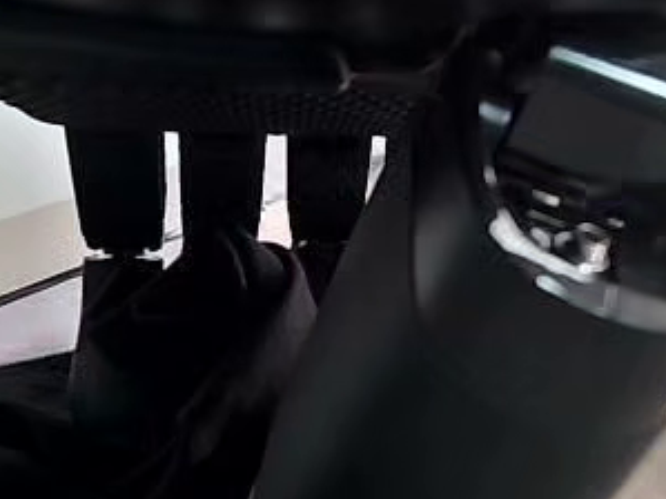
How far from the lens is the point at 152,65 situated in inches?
2.65

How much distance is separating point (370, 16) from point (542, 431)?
0.04 meters

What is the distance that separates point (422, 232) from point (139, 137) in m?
0.08

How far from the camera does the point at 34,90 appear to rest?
3.27 inches

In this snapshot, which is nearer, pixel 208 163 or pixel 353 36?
pixel 353 36

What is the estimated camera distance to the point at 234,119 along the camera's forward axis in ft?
0.33

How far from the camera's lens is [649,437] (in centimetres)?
6.9

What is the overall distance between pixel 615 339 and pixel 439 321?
15 millimetres

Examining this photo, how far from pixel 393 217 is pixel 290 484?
34mm

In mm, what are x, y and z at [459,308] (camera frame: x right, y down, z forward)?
(11, 5, 61)

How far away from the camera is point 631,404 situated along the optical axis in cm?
6.3

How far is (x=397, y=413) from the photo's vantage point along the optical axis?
0.07m

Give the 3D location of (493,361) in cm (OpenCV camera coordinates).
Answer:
(1.4, 1.0, 6.2)

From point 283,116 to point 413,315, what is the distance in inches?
1.89

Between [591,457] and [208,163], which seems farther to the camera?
[208,163]

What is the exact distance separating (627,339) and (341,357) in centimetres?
2.8

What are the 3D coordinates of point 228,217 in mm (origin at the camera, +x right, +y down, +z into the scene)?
(-23, -7, 148)

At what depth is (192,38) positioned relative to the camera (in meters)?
0.06

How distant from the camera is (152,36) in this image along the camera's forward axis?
6.3 centimetres

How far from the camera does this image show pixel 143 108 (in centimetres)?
9.1
